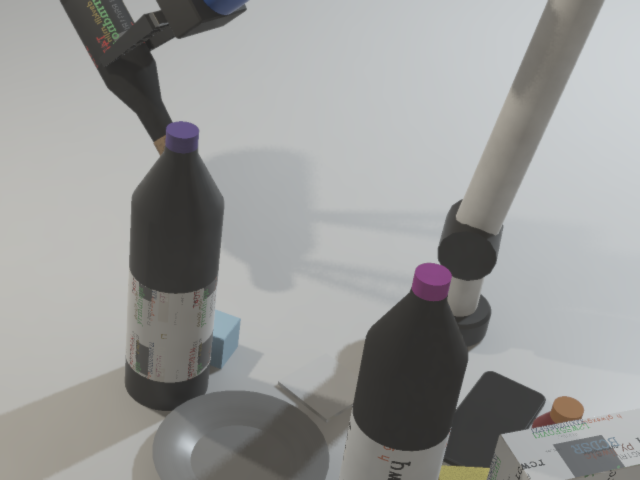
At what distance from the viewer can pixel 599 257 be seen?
157.1cm

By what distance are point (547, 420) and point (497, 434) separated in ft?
0.367

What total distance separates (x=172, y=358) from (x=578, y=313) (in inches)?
20.81

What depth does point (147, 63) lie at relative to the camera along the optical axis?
1301 mm

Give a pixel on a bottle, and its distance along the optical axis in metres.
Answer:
(407, 386), 0.986 metres

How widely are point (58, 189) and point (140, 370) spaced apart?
0.404 meters

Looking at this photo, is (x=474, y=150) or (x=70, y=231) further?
(x=474, y=150)

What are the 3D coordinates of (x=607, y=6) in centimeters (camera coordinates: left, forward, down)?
(-52.8, 223.0, -42.9)

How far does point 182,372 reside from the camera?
122.4 cm

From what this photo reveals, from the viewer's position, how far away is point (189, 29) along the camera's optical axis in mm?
1213

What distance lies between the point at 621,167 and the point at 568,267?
288 mm

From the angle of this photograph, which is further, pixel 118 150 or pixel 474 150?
pixel 474 150

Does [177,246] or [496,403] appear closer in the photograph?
[177,246]

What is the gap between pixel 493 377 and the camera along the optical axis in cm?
134.2

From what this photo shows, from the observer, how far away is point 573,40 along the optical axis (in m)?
1.168

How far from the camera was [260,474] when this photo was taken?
119.0 centimetres

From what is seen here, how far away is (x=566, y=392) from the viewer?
4.427 feet

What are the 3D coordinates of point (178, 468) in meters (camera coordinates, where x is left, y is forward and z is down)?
(0.137, 1.175, 0.221)
